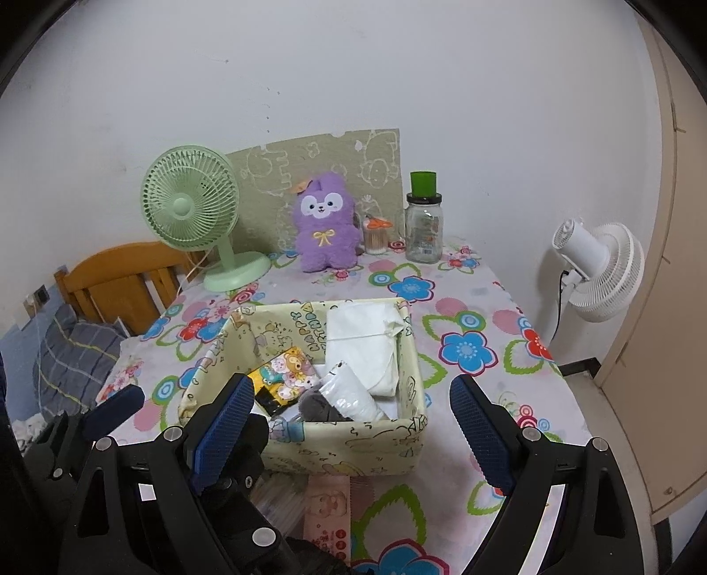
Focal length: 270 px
Which one is less deep in the scene, the spot at pixel (570, 278) or the spot at pixel (232, 428)? Answer: the spot at pixel (232, 428)
which is nearer, the spot at pixel (498, 133) or the spot at pixel (436, 428) Answer: the spot at pixel (436, 428)
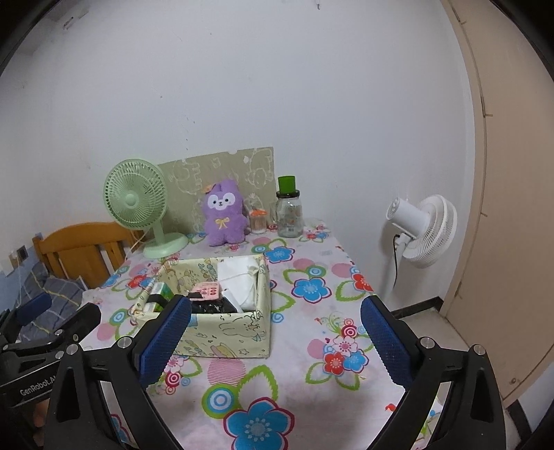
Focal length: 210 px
Which one is less deep in the scene, the spot at pixel (245, 332) or the spot at pixel (126, 243)? Answer: the spot at pixel (245, 332)
which is nearer, the spot at pixel (296, 190) or the spot at pixel (203, 234) Answer: the spot at pixel (296, 190)
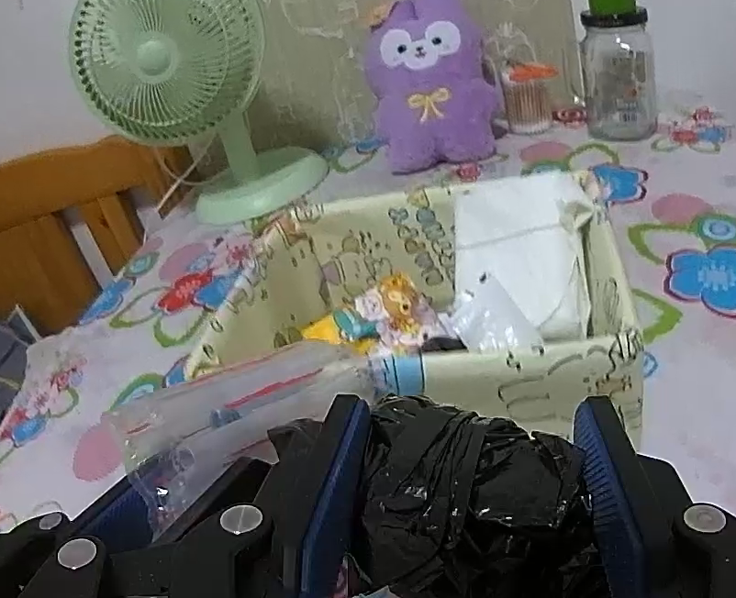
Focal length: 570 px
Which one is less deep in the scene, the spot at pixel (444, 136) or the spot at pixel (20, 74)? Answer: the spot at pixel (444, 136)
which is nearer, the spot at pixel (675, 65) or the spot at pixel (11, 82) Answer: the spot at pixel (675, 65)
